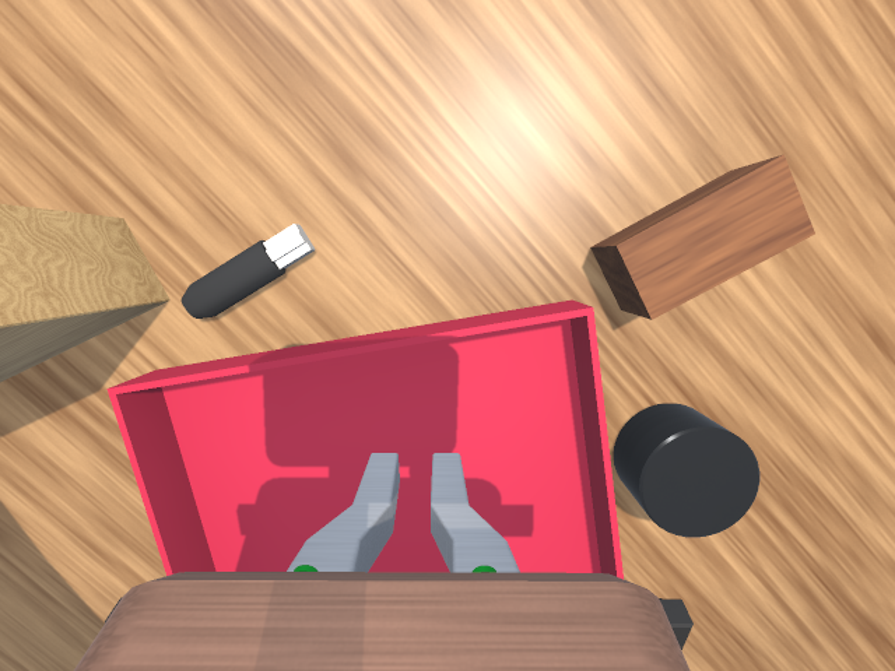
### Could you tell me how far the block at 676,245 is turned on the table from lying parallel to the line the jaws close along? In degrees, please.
Around 29 deg

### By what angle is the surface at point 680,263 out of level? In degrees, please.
Around 0 deg

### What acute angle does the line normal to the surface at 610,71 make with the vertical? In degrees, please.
Around 0 deg

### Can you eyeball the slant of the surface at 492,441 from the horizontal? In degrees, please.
Around 0 deg

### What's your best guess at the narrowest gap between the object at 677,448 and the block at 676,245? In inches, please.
Around 2 inches

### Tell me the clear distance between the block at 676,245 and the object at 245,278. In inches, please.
Around 4 inches

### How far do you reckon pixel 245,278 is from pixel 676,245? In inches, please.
Around 6 inches

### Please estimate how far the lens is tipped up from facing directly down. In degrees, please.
Around 10 deg

